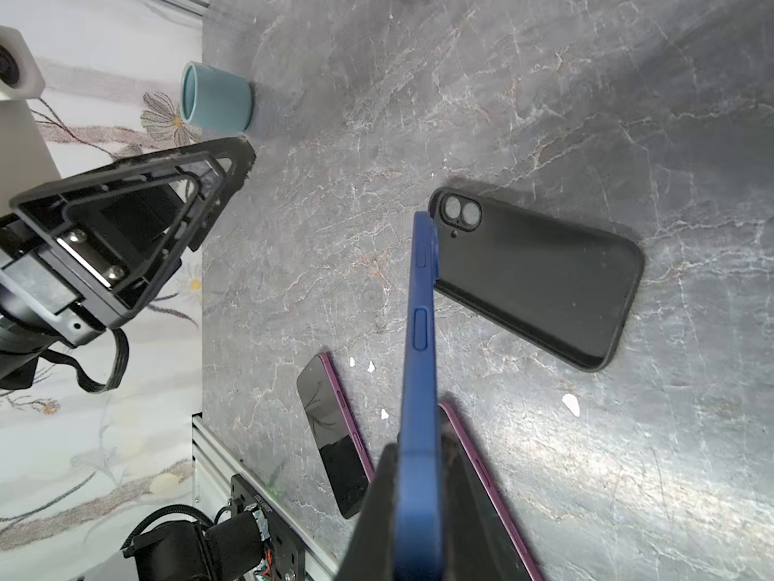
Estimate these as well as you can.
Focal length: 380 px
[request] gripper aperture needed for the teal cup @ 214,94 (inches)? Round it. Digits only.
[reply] 4
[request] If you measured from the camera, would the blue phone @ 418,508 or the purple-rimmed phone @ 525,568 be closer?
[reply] blue phone
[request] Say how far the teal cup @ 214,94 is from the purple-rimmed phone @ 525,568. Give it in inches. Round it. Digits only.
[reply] 22
